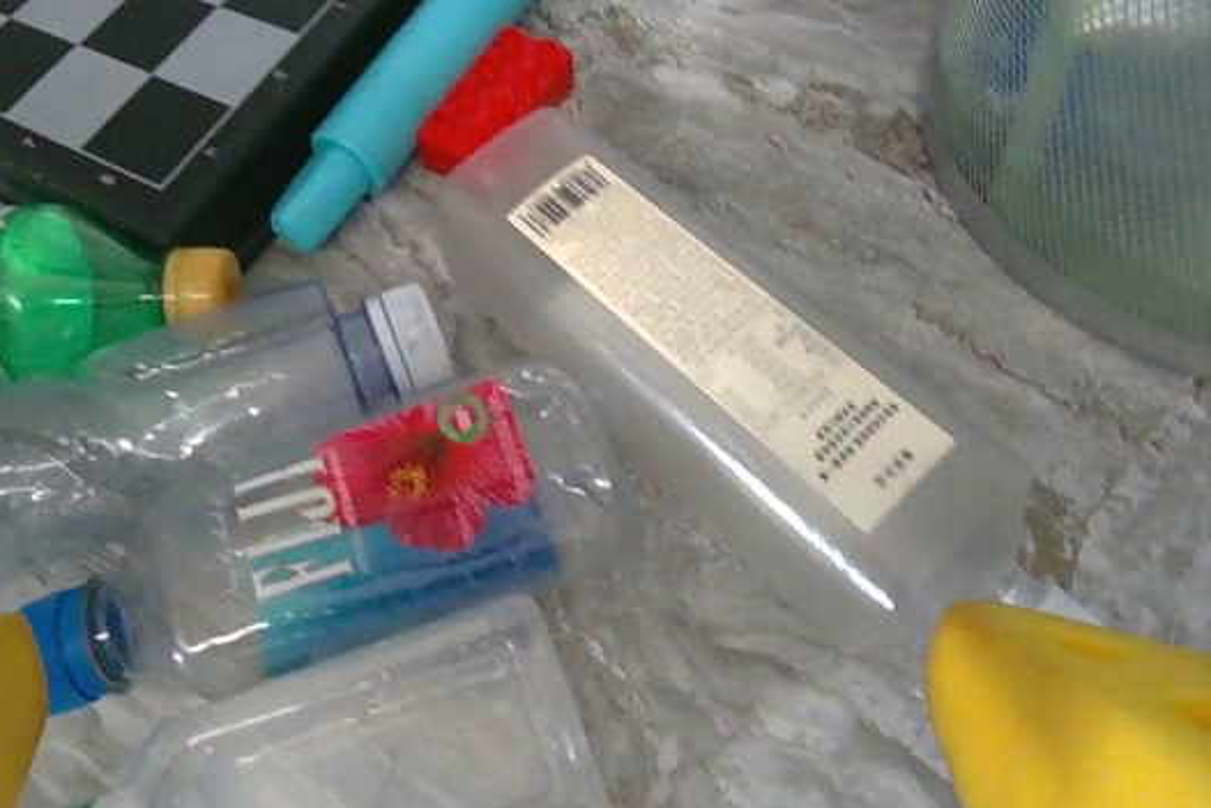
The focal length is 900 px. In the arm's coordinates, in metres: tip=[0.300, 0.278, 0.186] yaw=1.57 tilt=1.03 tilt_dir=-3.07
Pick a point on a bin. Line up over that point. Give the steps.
Bin: pixel (1097, 63)
Going straight down, the gripper lands at: (575, 803)
Gap right in the image ≈ 0.148 m
Gap up in the image ≈ 0.152 m
Image right, in the arm's axes = (cos(yaw), sin(yaw)) = (cos(1.57), sin(1.57)) = (0.001, 1.000)
Image up, in the arm's axes = (-sin(yaw), cos(yaw)) = (-1.000, 0.001)
Move = gap right * image right + gap up * image up = 0.148 * (0.001, 1.000) + 0.152 * (-1.000, 0.001) = (-0.152, 0.148) m
Goal = tip + move = (0.300, 0.278) + (-0.152, 0.148) = (0.148, 0.426) m
Distance to move = sqrt((-0.152)^2 + 0.148^2) = 0.212 m
Lined up already (within 0.02 m)? 0.212 >= 0.02, so no
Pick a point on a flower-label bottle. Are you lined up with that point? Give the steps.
Flower-label bottle: pixel (385, 523)
Going straight down, the gripper lands at: (575, 803)
Gap right in the image ≈ -0.040 m
Gap up in the image ≈ 0.059 m
Image right, in the arm's axes = (cos(yaw), sin(yaw)) = (cos(1.57), sin(1.57)) = (0.001, 1.000)
Image up, in the arm's axes = (-sin(yaw), cos(yaw)) = (-1.000, 0.001)
Move = gap right * image right + gap up * image up = -0.040 * (0.001, 1.000) + 0.059 * (-1.000, 0.001) = (-0.059, -0.040) m
Goal = tip + move = (0.300, 0.278) + (-0.059, -0.040) = (0.241, 0.238) m
Distance to move = sqrt((-0.059)^2 + (-0.040)^2) = 0.071 m
Lined up (within 0.02 m)? 0.071 >= 0.02, so no
